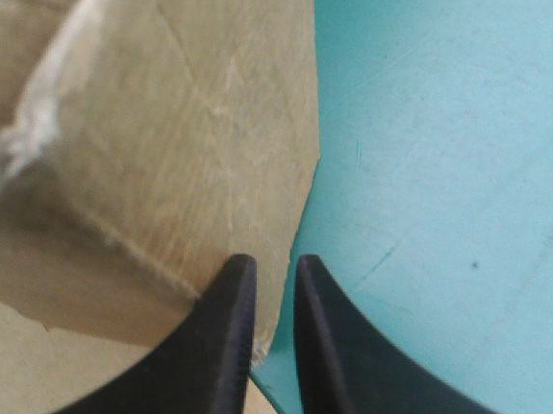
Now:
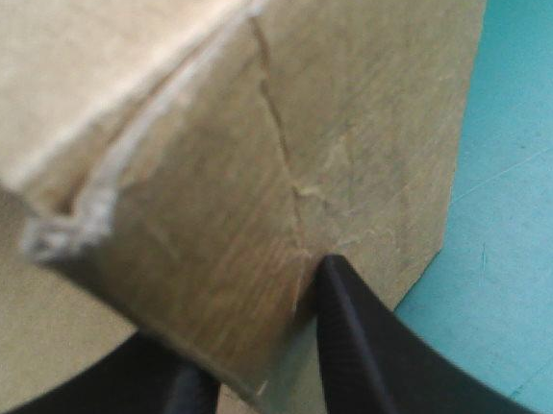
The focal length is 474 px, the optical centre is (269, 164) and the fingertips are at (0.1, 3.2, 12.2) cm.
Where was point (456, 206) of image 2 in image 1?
[333, 112]
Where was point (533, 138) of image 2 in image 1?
[393, 48]
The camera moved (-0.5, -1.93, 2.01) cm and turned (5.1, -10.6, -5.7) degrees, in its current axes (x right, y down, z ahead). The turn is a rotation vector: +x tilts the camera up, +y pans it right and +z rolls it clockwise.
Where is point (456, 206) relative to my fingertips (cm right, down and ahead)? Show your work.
Same point in image 1: (333, 112)
Lens distortion: small
Without the rotation = (333, 112) rotated by (-5.1, 10.6, 5.7) degrees = (428, 164)
Parallax in y = 164 − 206 = -42 px
Pixels from centre = 164 − 164 = 0 px
Depth = (focal length × move down − pixels from centre × move ahead) / parallax = (474 × (-1.93) − 0 × 2.01) / (-42) = (-914.82 − 0) / (-42) = -914.82 / (-42) = 21.8 cm
Right of the camera = (x − centre x) × depth / focal length = (456 − 269) × 21.8 / 474 = 8.6 cm
Down from the camera = (y − centre y) × depth / focal length = (206 − 164) × 21.8 / 474 = 1.9 cm
Offset = (right, down, depth) − fingertips = (8.6, 1.9, 21.8) − (0.1, 3.2, 12.2) = (8.5, -1.3, 9.6) cm
Would closing now pinch that exact spot? no
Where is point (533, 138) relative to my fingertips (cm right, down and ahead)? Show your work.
Same point in image 1: (393, 48)
Lens distortion: small
Without the rotation = (393, 48) rotated by (-5.1, 10.6, 5.7) degrees = (499, 103)
Parallax in y = 103 − 138 = -35 px
Pixels from centre = 103 − 164 = -61 px
Depth = (focal length × move down − pixels from centre × move ahead) / parallax = (474 × (-1.93) − (-61) × 2.01) / (-35) = (-914.82 − (-122.61)) / (-35) = -792.21 / (-35) = 22.6 cm
Right of the camera ≈ 12.4 cm
Down from the camera ≈ -1.2 cm
Offset = (right, down, depth) − fingertips = (12.4, -1.2, 22.6) − (0.1, 3.2, 12.2) = (12.3, -4.4, 10.4) cm
Would closing now pinch that exact spot? no
